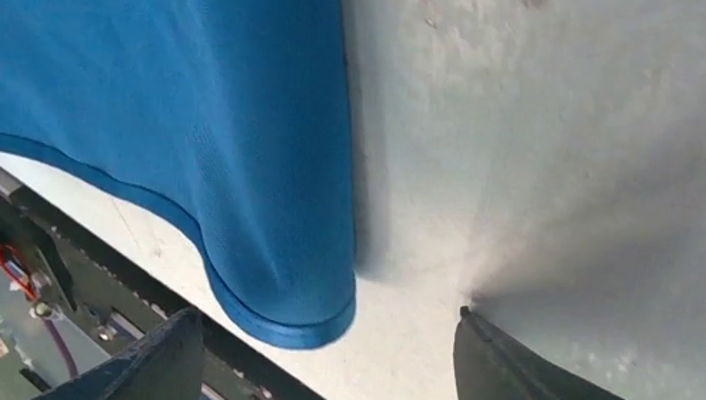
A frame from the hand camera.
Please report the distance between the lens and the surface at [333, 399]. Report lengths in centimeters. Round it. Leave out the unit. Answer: 23
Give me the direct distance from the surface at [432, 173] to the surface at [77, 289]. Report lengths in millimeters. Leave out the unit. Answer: 321
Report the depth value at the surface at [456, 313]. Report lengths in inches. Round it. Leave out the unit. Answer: 6
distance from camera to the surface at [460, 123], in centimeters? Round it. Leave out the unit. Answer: 12
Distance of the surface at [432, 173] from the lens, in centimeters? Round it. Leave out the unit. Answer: 13
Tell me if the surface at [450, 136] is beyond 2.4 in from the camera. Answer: yes
